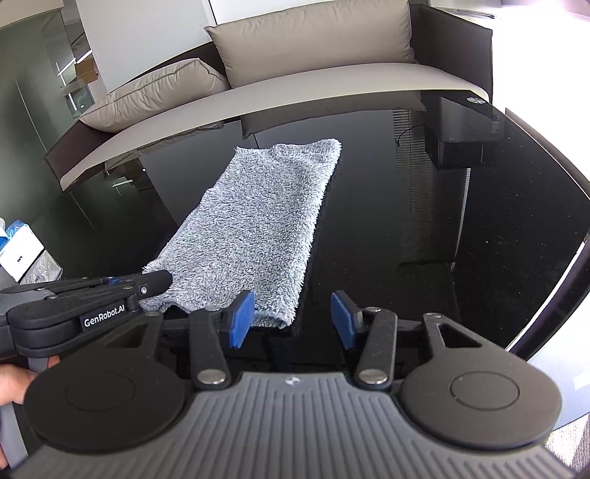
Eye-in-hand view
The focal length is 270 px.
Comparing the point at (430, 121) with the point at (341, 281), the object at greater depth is the point at (430, 121).
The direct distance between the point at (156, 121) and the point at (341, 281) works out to 1.209 metres.
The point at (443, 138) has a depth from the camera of 0.296 metres.
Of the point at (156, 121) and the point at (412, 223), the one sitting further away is the point at (156, 121).
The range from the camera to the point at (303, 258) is 0.200 metres.
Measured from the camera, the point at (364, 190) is 0.251 metres away.
